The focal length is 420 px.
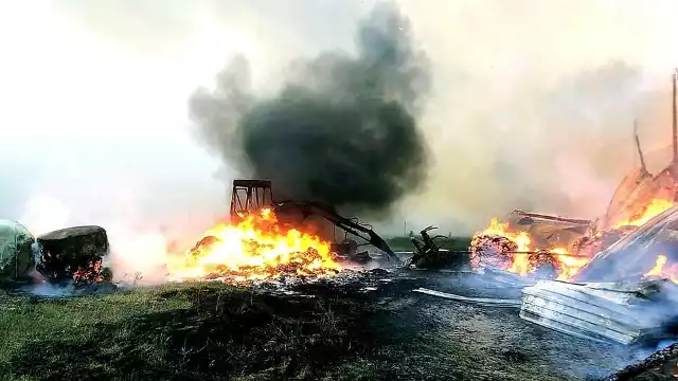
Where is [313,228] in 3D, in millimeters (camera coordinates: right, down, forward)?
(-1827, 2648, 29547)

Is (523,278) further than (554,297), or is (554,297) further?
(523,278)

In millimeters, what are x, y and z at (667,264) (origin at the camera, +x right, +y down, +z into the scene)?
(10121, 2265, 12914)

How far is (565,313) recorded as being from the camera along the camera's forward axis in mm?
11398

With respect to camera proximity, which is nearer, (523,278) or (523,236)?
(523,278)

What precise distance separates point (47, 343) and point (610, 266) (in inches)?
622

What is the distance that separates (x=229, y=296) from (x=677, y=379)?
12.0 metres

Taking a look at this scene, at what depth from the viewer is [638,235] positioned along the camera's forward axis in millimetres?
13641

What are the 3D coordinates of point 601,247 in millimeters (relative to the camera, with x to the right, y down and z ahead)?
(10698, 2313, 17125)

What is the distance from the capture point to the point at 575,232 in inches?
893

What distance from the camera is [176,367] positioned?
8.16 meters

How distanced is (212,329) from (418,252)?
1695 cm

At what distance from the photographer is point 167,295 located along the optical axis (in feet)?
47.0

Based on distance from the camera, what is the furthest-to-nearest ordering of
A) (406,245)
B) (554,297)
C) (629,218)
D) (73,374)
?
(406,245), (629,218), (554,297), (73,374)

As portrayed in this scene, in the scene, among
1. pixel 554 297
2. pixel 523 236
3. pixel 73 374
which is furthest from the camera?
pixel 523 236

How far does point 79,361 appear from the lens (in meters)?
8.13

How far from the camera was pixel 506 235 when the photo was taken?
79.9ft

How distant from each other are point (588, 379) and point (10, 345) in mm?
11637

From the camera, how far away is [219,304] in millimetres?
13125

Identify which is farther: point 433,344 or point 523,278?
point 523,278

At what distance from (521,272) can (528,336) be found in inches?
424

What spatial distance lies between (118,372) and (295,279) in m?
11.7

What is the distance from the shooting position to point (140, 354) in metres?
8.70
